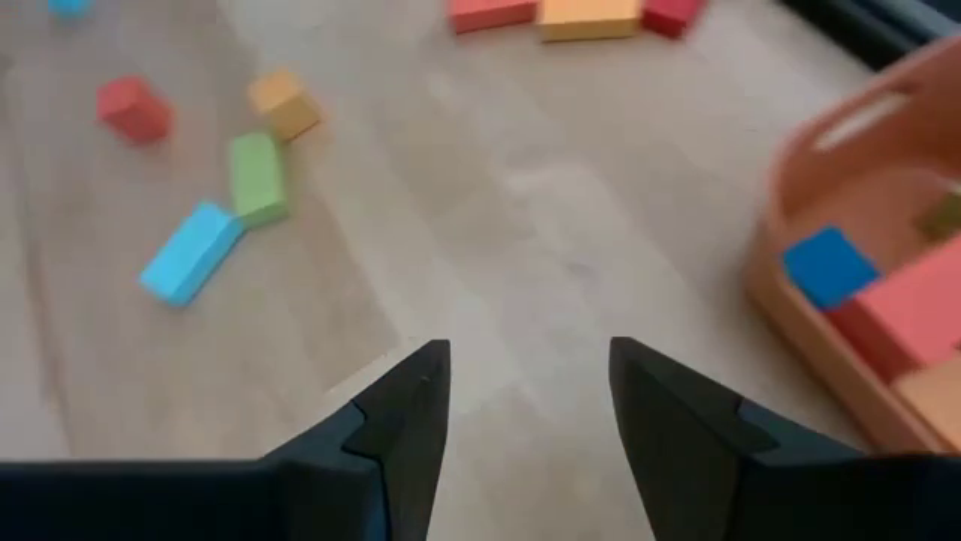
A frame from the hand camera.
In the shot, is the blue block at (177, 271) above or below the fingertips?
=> The blue block at (177, 271) appears above the fingertips in the shot.
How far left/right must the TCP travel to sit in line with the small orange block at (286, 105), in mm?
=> About 132 millimetres left.
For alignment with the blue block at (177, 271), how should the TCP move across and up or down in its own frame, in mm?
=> Shift 188 millimetres left and 43 millimetres down.
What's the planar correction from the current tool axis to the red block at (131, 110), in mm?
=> It's 244 millimetres left and 43 millimetres up in the gripper's frame.
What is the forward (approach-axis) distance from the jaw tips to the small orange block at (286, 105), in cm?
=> 22.2 centimetres.
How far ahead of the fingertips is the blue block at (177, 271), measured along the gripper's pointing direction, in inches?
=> 6.6 inches along the approach axis.
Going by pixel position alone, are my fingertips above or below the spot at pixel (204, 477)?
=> In the 2D image, the fingertips are above the spot at pixel (204, 477).
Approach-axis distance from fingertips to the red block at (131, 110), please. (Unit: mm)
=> 242 millimetres along the approach axis.
